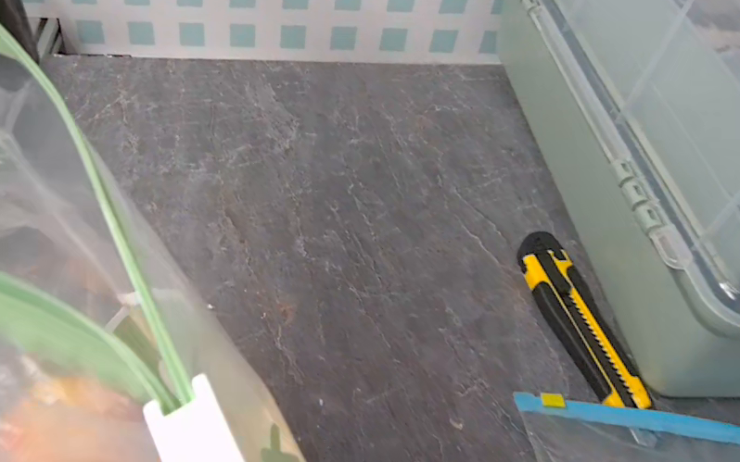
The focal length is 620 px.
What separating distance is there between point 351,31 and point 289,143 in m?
0.210

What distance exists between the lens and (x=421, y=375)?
458 millimetres

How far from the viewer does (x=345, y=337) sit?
0.466 meters

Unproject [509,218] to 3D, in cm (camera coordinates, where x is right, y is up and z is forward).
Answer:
(11.5, 1.2, 56.9)

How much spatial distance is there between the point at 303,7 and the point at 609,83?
0.352 meters

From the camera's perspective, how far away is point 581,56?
0.530 m

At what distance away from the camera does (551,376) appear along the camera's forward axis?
0.478 meters

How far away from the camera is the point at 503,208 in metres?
0.575

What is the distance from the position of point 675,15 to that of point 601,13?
8.2 centimetres

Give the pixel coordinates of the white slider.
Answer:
(201, 448)

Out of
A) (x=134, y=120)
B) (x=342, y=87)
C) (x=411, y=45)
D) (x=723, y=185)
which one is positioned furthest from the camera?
(x=411, y=45)

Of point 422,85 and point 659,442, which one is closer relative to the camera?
point 659,442

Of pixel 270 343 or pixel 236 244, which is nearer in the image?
pixel 270 343

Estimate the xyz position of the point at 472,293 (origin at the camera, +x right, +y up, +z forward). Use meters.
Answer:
(0.075, -0.044, 0.510)

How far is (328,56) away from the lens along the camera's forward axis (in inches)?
29.50

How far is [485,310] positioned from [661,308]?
11.5 centimetres

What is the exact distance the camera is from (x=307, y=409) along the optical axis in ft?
1.394

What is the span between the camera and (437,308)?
497 millimetres
